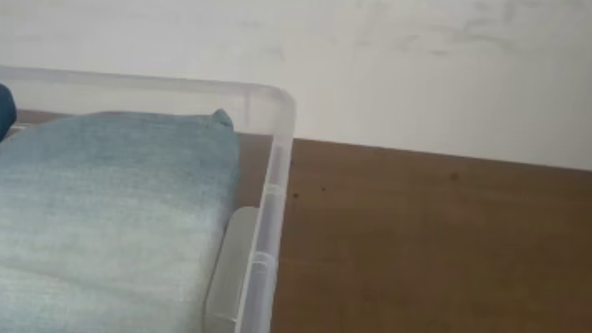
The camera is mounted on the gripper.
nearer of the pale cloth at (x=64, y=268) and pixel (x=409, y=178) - the pale cloth at (x=64, y=268)
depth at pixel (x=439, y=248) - 45 cm
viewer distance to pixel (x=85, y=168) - 28 cm
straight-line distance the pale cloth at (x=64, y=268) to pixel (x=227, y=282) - 7 cm
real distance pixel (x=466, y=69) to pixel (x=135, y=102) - 38 cm
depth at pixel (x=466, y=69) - 60 cm
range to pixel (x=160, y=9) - 60 cm
